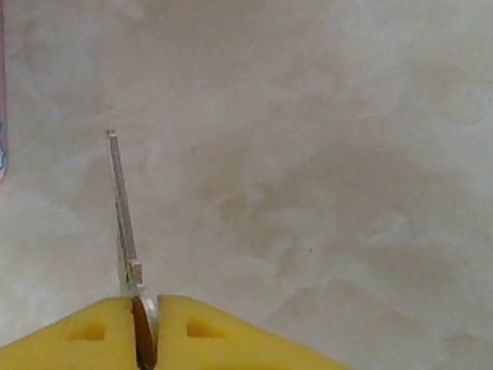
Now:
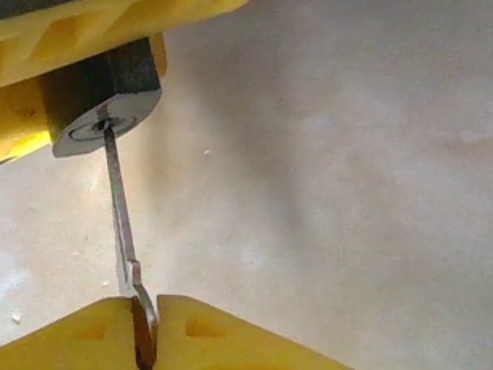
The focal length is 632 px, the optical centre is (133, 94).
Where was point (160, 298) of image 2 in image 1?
on the gripper
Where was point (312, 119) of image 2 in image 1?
hidden
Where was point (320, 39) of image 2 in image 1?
[25, 305]
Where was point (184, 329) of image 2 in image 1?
on the gripper
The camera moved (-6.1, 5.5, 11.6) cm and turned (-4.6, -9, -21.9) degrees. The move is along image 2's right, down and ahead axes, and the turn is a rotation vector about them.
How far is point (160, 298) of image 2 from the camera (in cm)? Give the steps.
In image 1: it moves with the camera, so can't triangulate
Depth by eye ≈ 9.0 cm
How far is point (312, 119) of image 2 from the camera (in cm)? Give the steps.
In image 1: hidden, so can't triangulate
Depth by eye ≈ 11.5 cm
